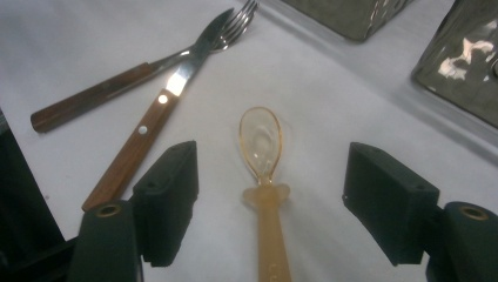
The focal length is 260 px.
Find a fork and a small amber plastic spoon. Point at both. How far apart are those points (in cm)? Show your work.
Fork: pixel (68, 108), depth: about 19.4 cm
Small amber plastic spoon: pixel (260, 132), depth: about 17.7 cm
Gap across the image: about 14.7 cm
Depth gap = 19.4 - 17.7 = 1.7 cm
Total distance = sqrt(gap across the image^2 + depth gap^2) = sqrt(14.7^2 + 1.7^2) = 14.8 cm
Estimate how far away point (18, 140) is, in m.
0.196
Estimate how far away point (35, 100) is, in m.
0.216
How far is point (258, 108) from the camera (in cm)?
18.6
